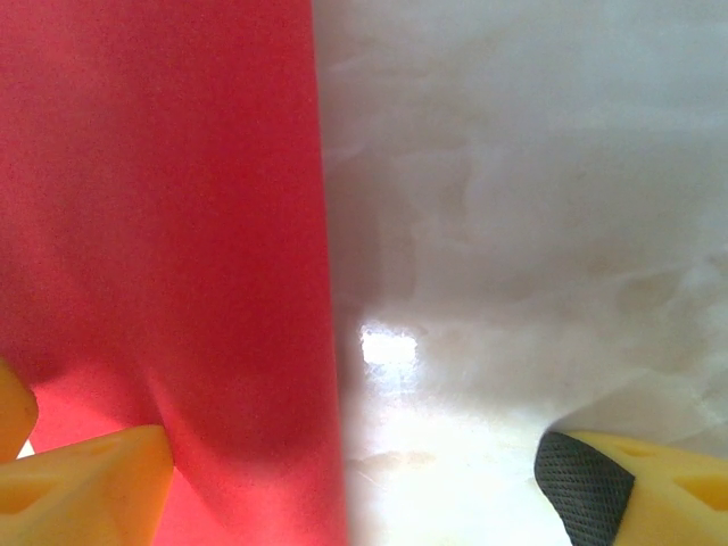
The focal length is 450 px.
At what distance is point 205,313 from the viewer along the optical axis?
0.081 meters

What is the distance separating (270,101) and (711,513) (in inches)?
3.27

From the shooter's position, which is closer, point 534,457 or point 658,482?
point 658,482

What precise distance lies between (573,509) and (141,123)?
0.103 meters

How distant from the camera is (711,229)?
6.8 cm

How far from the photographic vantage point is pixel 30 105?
0.072 m

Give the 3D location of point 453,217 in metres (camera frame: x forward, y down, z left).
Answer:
(0.074, -0.010, -0.015)

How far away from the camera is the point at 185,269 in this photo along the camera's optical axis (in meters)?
0.078

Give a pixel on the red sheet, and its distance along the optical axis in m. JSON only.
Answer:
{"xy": [159, 228], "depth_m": 0.076}

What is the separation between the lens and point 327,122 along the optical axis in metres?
0.071

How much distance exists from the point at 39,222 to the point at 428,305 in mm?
72

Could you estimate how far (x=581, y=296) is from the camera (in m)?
0.076

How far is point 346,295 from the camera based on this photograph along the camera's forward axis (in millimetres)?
83

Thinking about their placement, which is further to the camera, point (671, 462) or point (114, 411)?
point (114, 411)

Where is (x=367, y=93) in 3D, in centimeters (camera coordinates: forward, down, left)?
(6.9, -2.8, -0.1)

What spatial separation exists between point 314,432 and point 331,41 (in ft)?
0.232

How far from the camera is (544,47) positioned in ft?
0.205
